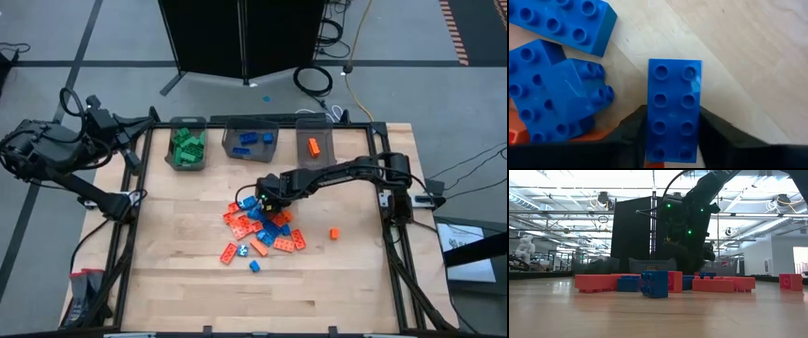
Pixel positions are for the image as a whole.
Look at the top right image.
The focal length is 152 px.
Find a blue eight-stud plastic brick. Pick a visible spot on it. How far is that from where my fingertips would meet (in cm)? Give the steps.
Where the fingertips would meet: at (674, 110), depth ≈ 10.9 cm
Blue eight-stud plastic brick: at (673, 109), depth ≈ 8.4 cm
Forward = object depth - fingertip depth = 8.4 - 10.9 = -2.5 cm
Right of the fingertips ≈ -0.3 cm
Down from the fingertips ≈ -0.5 cm
Distance = √(forward² + right² + down²) = √((-2.5)² + (-0.3)² + (-0.5)²) = 2.6 cm
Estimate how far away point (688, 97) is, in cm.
8.4
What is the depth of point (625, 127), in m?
0.071
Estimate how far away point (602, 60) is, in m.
0.107
